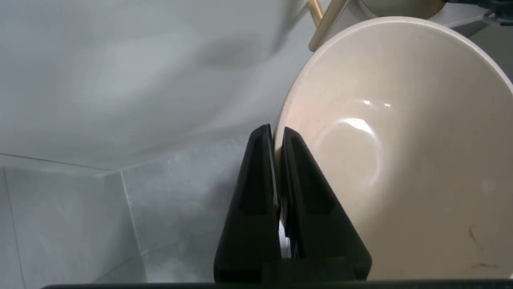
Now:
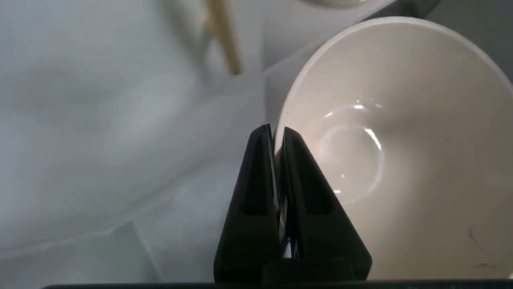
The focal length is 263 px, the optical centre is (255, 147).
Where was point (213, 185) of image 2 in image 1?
[208, 157]
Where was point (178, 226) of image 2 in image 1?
[164, 189]
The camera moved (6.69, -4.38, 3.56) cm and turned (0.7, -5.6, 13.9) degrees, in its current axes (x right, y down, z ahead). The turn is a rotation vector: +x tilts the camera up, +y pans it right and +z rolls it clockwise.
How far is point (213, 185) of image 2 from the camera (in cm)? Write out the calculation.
Match in image 1: (208, 157)
Lens distortion: small
With the camera's turn undone = (208, 157) rotated by (-0.7, 5.6, -13.9) degrees = (238, 168)
Disparity in x = 238 - 213 = 25 px
Pixels from centre = 238 - 255 = -17 px
Depth = (focal length × move right - pixels from centre × move ahead) / disparity = (263 × 6.69 - (-17) × 3.56) / 25 = (1759.47 - (-60.52)) / 25 = 1819.99 / 25 = 72.8 cm
